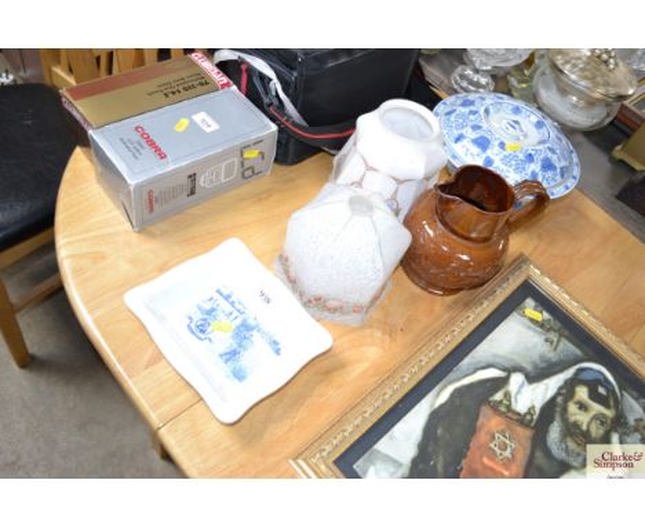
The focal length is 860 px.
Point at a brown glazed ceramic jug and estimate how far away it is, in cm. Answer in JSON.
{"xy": [466, 228], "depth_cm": 92.2}
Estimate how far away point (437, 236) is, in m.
0.94
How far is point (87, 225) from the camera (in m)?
0.99
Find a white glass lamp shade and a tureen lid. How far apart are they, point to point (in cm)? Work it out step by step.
White glass lamp shade: pixel (342, 253), depth ~ 88.5 cm
Tureen lid: pixel (507, 141), depth ~ 106.8 cm
Offset across the image ~ 25.2 cm
Depth offset = 106.8 - 88.5 = 18.3 cm
Total distance = sqrt(offset across the image**2 + depth offset**2) = sqrt(25.2**2 + 18.3**2) = 31.1 cm
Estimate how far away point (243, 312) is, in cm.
95.1
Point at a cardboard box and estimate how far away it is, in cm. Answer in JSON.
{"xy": [182, 155], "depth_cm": 96.3}
